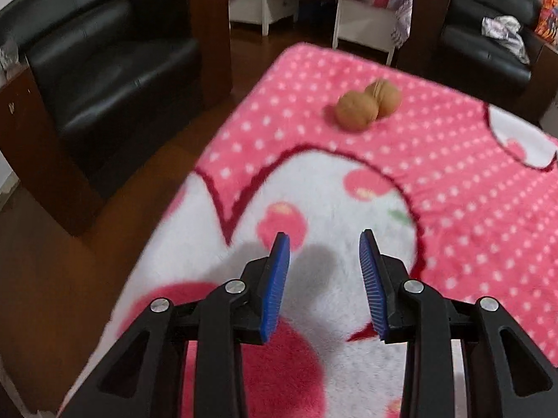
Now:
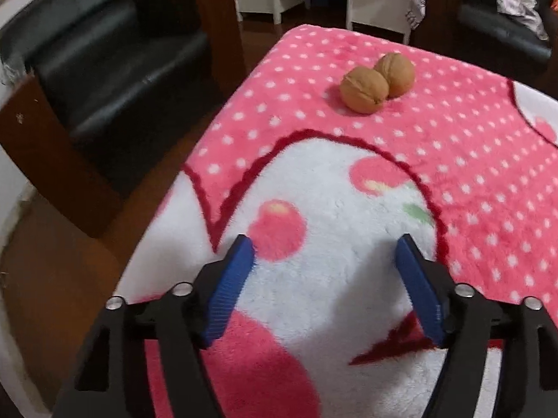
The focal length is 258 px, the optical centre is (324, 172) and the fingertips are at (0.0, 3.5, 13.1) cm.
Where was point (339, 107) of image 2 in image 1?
[334, 124]
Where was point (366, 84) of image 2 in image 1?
[360, 106]
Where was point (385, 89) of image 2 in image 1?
[375, 111]
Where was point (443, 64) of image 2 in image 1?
[426, 90]
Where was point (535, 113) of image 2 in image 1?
[507, 135]
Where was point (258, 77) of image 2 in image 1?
[263, 93]
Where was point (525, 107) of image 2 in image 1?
[498, 129]
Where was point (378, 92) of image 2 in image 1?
[369, 113]
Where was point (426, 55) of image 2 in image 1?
[412, 81]
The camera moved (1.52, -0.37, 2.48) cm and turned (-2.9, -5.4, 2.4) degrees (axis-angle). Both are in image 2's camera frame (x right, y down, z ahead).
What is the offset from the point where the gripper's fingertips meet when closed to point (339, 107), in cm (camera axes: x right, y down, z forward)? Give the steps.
Match in image 1: (334, 124)
Lens distortion: small
Corrected for the turn = (334, 124) rotated by (2.9, 5.4, -2.4) degrees = (356, 109)
Parallax in x = 356 - 339 = 17 px
Pixels from centre = 356 - 324 = 32 px
Depth = (focal length * move right - pixels from centre * move ahead) / parallax = (258 * 1.52 - 32 * 2.48) / 17 = (392.16 - 79.36) / 17 = 312.8 / 17 = 18.4 cm
Right of the camera ≈ 1.1 cm
Down from the camera ≈ -4.8 cm
Offset = (right, down, depth) - fingertips = (1.1, -4.8, 18.4) - (0.0, 3.5, 13.1) = (1.1, -8.3, 5.3) cm
If I closed now, would that point be between the fingertips? no
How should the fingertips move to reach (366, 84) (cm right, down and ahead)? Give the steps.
Match in image 1: (360, 106)
Lens distortion: too large to triangulate
Estimated depth ≈ 17.1 cm
Right of the camera ≈ 3.0 cm
Down from the camera ≈ -6.2 cm
Offset = (right, down, depth) - fingertips = (3.0, -6.2, 17.1) - (0.0, 3.5, 13.1) = (3.0, -9.7, 4.0) cm
If I closed now, would that point be between the fingertips? no
